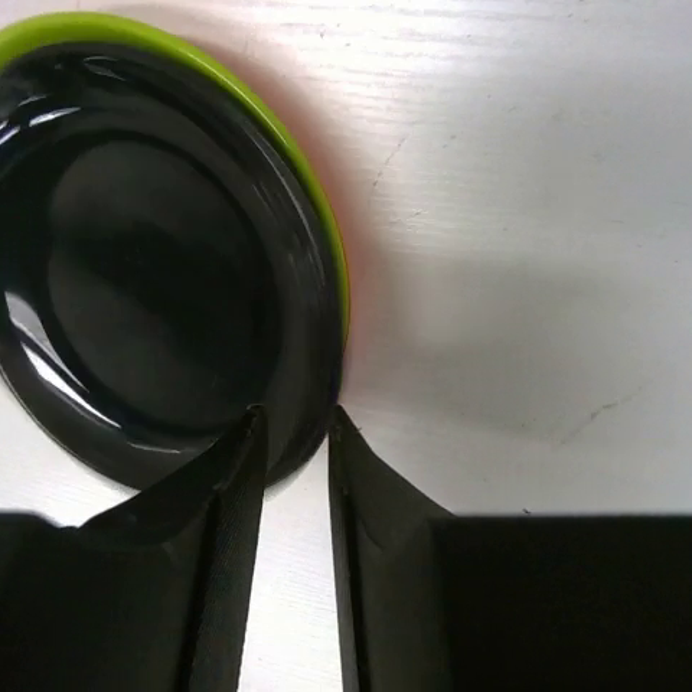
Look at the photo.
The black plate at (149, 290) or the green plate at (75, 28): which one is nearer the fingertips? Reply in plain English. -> The answer is the black plate.
